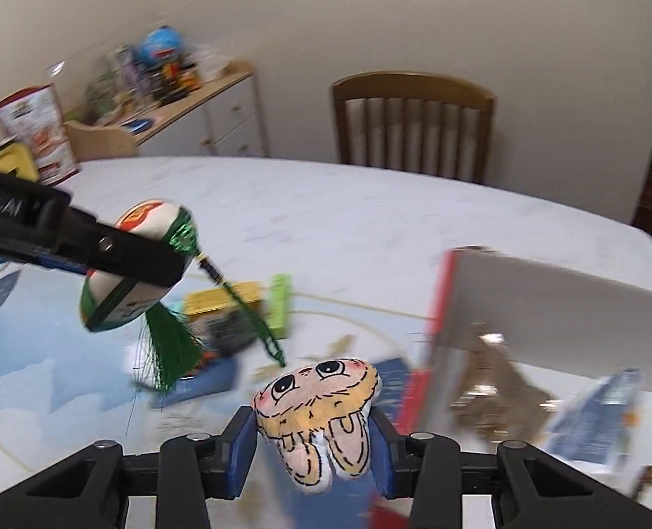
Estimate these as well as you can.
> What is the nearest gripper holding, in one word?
Plush
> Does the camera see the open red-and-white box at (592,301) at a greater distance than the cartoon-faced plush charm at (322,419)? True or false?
True.
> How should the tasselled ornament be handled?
Grip it gently by its padded body and keep the green tassel and cord from snagging.
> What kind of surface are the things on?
They are on a pale, marble-look table partly covered by a blue and white patterned mat.
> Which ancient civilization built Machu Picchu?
The Inca built Machu Picchu in the 15th century.
